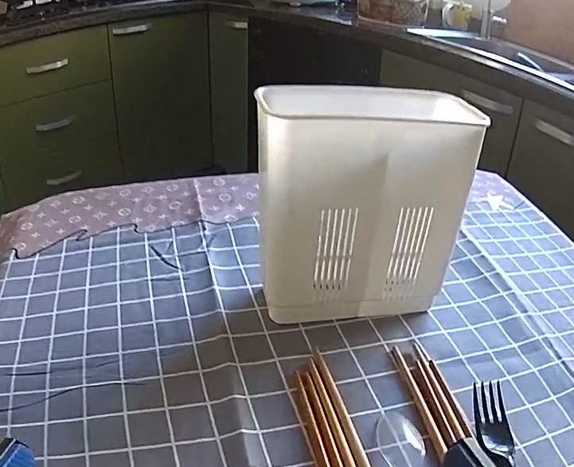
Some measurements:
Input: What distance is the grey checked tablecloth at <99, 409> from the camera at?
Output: 27.6 centimeters
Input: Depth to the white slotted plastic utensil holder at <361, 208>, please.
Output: 30.7 centimeters
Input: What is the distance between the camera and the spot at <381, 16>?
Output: 124.6 centimeters
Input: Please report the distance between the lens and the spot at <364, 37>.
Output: 117.4 centimeters
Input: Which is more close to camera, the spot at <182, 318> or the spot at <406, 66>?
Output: The spot at <182, 318>
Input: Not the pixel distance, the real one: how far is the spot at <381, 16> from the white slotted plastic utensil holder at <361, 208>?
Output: 112.9 centimeters
